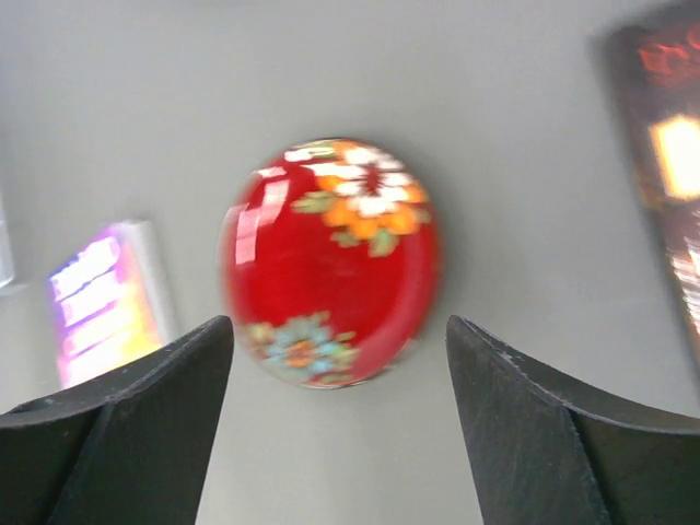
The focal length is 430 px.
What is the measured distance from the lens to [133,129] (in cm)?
38.4

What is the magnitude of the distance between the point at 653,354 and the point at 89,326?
1.364 ft

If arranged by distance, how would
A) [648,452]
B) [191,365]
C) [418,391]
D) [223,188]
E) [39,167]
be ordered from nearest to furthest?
1. [648,452]
2. [191,365]
3. [418,391]
4. [223,188]
5. [39,167]

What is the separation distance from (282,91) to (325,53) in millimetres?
41

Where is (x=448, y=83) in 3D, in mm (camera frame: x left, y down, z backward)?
(-61, -112, -261)

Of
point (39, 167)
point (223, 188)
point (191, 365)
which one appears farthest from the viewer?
point (39, 167)

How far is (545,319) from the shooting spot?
23.3 cm

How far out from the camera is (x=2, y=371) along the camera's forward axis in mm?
458

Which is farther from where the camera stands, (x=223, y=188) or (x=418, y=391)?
(x=223, y=188)

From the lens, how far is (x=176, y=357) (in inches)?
4.02

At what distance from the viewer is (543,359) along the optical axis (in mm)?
232

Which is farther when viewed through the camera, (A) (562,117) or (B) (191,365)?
(A) (562,117)

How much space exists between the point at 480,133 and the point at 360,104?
84 mm

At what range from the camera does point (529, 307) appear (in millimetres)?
236

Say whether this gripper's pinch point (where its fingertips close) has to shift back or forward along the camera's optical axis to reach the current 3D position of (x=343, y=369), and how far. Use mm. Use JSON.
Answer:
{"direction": "forward", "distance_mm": 118}

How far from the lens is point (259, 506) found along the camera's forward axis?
0.31 metres

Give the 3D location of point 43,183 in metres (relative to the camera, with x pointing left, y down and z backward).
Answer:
(0.320, -0.086, -0.442)

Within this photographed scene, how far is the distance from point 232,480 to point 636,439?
325mm

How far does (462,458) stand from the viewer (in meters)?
0.25

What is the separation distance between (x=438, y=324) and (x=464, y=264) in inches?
1.55

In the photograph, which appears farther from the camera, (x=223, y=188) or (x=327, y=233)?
(x=223, y=188)

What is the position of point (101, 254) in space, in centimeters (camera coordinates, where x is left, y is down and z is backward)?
(21.3, -1.0, -36.4)

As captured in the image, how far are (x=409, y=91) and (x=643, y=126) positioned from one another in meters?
0.13

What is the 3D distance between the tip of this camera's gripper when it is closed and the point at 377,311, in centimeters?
11.4

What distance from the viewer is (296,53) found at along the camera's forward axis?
311mm

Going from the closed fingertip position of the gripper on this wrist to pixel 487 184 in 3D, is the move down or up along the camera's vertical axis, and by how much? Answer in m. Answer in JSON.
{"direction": "up", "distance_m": 0.068}

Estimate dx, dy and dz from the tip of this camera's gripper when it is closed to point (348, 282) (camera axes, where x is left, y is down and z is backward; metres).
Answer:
(-0.003, -0.010, -0.123)
